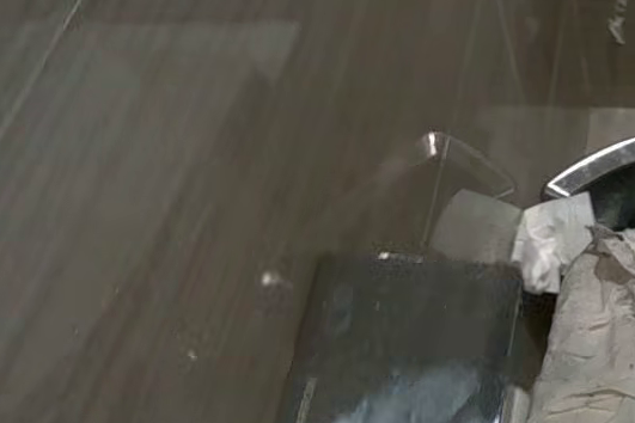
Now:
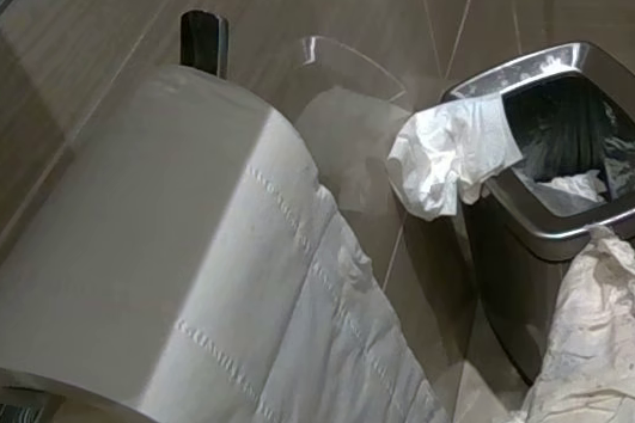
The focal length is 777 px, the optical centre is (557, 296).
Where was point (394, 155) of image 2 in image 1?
[515, 257]
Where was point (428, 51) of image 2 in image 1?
[529, 155]
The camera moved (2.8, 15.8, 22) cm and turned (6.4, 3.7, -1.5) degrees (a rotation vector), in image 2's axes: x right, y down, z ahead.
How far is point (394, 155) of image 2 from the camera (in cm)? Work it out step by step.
Match in image 1: (515, 257)
Lens distortion: small
With the camera's turn undone = (515, 257) rotated by (-6.4, -3.7, 1.5) degrees = (464, 342)
Disparity in y = 342 - 155 = 187 px
Pixels from centre = 342 - 296 = 46 px
Depth = (focal length * move down - pixels from centre * move ahead) / disparity = (777 * 15.8 - 46 * 22) / 187 = (12276.6 - 1012) / 187 = 11264.6 / 187 = 60.2 cm
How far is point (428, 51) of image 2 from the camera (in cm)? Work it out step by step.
Match in image 1: (529, 155)
Lens distortion: small
With the camera's turn undone = (529, 155) rotated by (-6.4, -3.7, 1.5) degrees = (482, 242)
Disparity in y = 242 - 51 = 191 px
Pixels from centre = 242 - 296 = -54 px
Depth = (focal length * move down - pixels from centre * move ahead) / disparity = (777 * 15.8 - (-54) * 22) / 191 = (12276.6 - (-1188)) / 191 = 13464.6 / 191 = 70.5 cm
